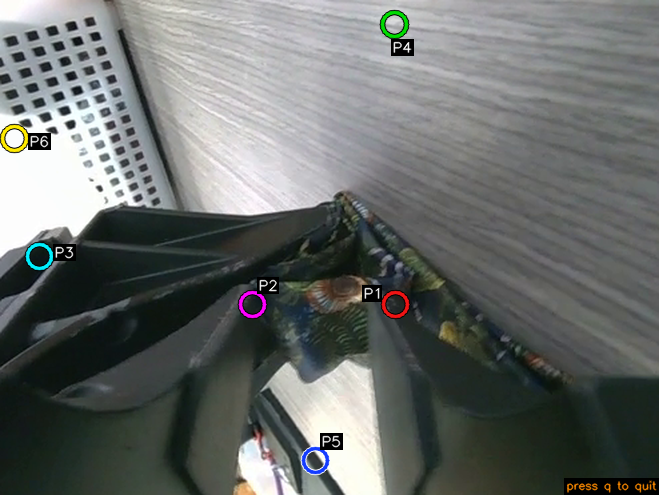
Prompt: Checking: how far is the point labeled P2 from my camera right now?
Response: 13.8 centimeters

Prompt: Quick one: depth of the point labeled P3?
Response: 16.6 centimeters

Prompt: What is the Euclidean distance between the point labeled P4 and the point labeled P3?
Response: 13.0 centimeters

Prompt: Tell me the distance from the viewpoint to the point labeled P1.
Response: 12.9 centimeters

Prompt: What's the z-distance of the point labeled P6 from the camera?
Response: 35.2 centimeters

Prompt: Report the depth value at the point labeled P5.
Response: 41.2 centimeters

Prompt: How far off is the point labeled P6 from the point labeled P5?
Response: 32.5 centimeters

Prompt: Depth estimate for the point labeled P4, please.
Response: 12.2 centimeters

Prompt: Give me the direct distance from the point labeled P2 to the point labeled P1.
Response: 3.7 centimeters

